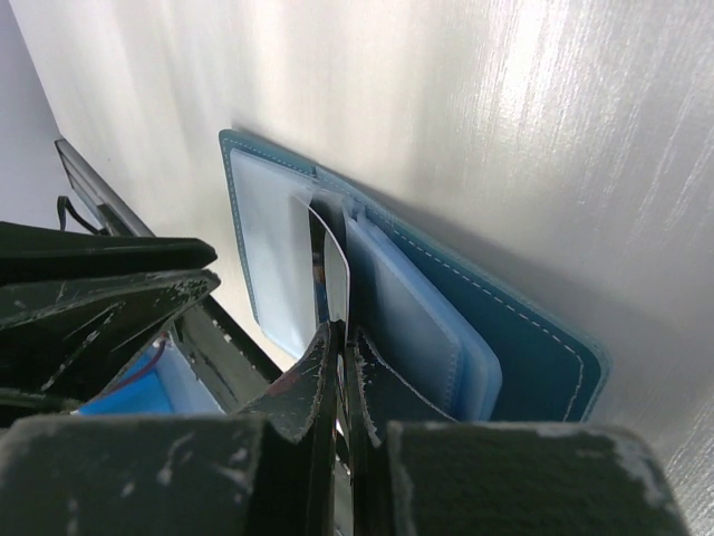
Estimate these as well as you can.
The picture puts pixel column 442, row 514 at a depth of 3.0 centimeters.
distance from pixel column 393, row 181 to pixel column 198, row 118 is roughly 12.7 centimeters
The range from the camera to pixel column 229, row 218 is 22.0 centimeters.
In this image, pixel column 300, row 172 is behind pixel column 393, row 181 by roughly 3.2 centimeters.
Looking through the camera, pixel column 198, row 118 is about 20.1 centimeters away.
From the look of it, pixel column 628, row 459 is 3.2 centimeters from the camera.
Pixel column 681, row 32 lies at roughly 6.1 centimeters from the camera.
